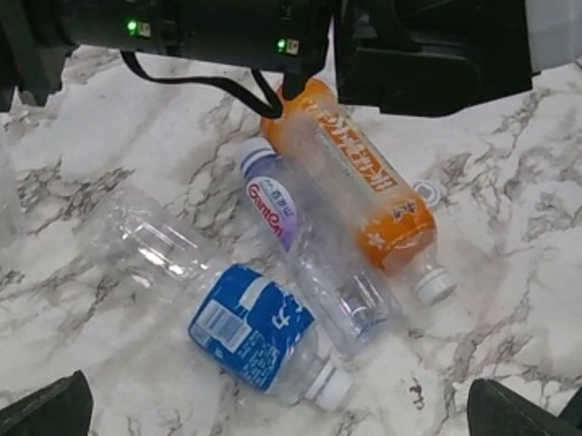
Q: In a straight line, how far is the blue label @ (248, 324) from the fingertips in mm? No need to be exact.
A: 271 millimetres
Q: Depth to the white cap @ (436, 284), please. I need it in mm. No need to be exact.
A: 471 millimetres
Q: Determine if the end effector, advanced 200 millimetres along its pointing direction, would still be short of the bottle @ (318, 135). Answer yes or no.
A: yes
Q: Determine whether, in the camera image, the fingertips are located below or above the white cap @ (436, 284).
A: below
